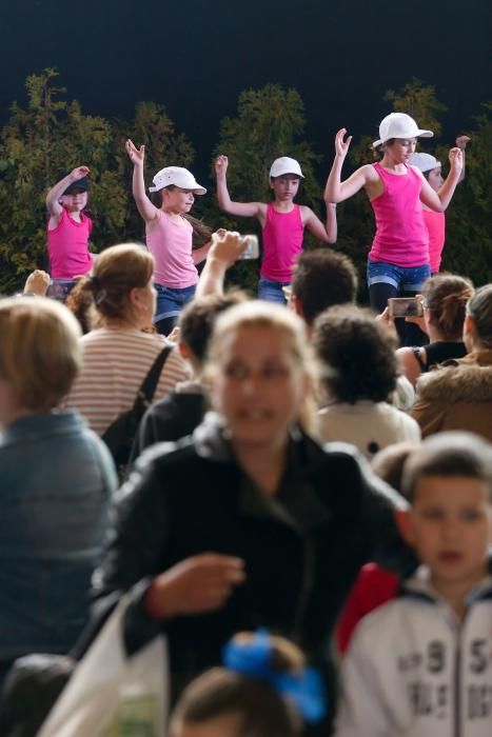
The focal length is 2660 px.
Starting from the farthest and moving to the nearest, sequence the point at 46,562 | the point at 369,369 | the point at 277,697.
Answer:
1. the point at 369,369
2. the point at 46,562
3. the point at 277,697

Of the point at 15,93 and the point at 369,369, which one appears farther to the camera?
the point at 15,93

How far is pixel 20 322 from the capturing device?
4.31 m

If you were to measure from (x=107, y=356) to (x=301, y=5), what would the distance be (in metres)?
14.6

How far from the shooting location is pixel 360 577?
3807mm

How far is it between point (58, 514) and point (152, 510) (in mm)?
815

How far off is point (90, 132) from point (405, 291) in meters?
5.17

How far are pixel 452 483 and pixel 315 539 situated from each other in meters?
0.21

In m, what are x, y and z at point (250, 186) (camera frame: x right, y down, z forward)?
(0.03, -1.29, 18.88)

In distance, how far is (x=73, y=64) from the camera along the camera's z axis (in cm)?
2023

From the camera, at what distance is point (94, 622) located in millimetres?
3538

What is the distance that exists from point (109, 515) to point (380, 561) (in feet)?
2.58

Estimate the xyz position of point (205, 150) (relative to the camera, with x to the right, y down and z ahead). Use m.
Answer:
(-0.31, -1.69, 20.57)

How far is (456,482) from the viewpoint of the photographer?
3.61 m

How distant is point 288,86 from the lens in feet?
67.5

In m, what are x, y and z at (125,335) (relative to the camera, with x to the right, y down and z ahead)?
(-0.29, -0.08, 6.41)

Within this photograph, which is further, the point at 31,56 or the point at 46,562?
the point at 31,56

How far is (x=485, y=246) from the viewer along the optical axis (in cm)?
1859

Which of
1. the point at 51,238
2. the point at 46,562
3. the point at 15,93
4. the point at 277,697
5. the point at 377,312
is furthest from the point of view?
the point at 15,93

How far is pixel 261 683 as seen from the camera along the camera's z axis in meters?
3.09

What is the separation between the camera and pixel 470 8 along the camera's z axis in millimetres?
20271

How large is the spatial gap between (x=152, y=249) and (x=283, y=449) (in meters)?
11.3

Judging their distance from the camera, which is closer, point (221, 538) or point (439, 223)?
point (221, 538)
